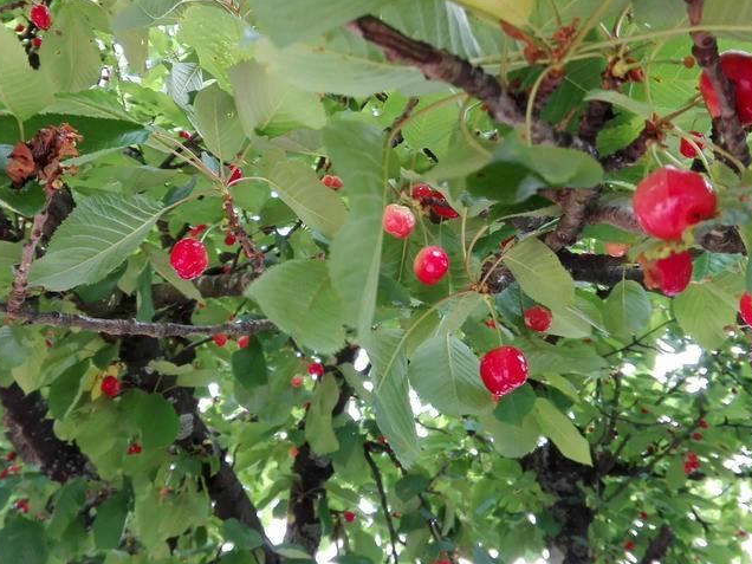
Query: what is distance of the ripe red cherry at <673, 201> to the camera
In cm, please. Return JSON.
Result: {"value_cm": 22.5}
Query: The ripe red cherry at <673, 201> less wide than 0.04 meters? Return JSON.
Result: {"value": true}
